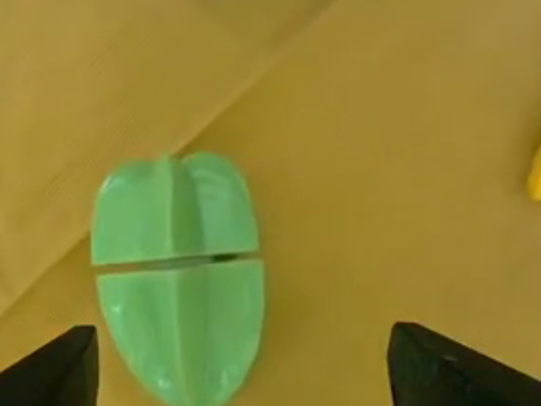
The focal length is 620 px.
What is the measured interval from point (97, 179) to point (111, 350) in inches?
2.31

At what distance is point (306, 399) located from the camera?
0.194 meters

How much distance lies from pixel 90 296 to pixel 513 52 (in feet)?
0.519

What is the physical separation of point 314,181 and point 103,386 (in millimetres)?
97

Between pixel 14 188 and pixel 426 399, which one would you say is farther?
pixel 14 188

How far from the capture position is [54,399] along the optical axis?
0.238 ft

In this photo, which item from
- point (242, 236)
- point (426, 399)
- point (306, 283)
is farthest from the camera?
point (306, 283)

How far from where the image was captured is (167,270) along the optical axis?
17.4 cm

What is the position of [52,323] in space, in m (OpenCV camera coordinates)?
(-0.075, 0.041, 0.200)

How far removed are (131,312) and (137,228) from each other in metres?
0.024

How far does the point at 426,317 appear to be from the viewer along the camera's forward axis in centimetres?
19.7

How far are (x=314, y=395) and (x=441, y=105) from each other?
10.1cm

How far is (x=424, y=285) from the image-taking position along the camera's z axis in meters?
0.199

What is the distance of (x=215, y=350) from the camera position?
171mm

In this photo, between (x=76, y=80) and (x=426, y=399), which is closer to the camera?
(x=426, y=399)

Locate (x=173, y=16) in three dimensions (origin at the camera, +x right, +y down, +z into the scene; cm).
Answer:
(-3.4, -6.5, 21.7)

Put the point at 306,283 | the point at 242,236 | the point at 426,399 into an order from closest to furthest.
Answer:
the point at 426,399 < the point at 242,236 < the point at 306,283

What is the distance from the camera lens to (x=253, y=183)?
20.6 centimetres

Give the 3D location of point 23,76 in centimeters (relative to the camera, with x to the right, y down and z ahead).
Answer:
(-8.9, -4.6, 21.5)

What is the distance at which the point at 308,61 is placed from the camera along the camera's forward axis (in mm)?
213

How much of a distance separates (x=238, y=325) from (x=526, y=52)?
0.416 ft

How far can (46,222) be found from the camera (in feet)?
0.675
